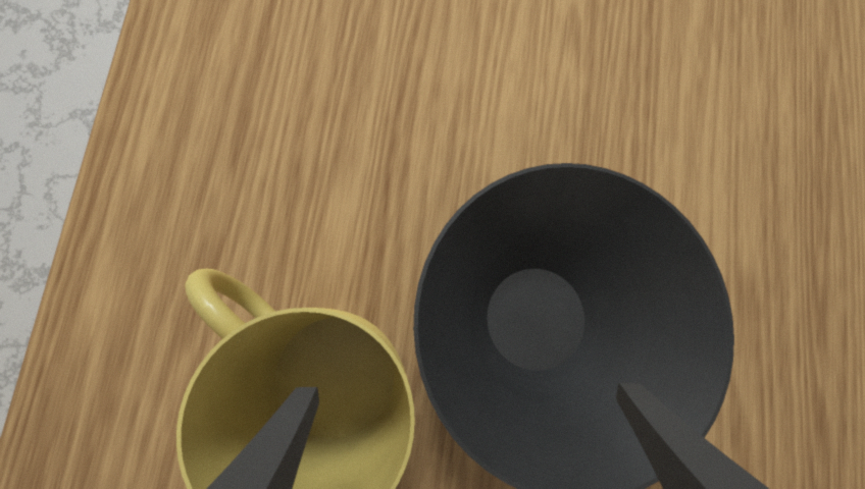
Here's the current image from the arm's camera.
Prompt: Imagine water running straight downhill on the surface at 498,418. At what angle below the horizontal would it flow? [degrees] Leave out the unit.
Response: 52

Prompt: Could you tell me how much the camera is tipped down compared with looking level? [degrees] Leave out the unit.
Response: 80

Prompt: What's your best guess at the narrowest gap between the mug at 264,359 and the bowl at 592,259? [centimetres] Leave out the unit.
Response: 0.6

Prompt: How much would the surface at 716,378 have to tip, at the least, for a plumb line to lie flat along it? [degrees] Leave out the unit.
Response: 36

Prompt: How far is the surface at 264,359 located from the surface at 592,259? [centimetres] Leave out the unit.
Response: 19.5

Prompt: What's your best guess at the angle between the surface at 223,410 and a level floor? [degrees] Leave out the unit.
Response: 88

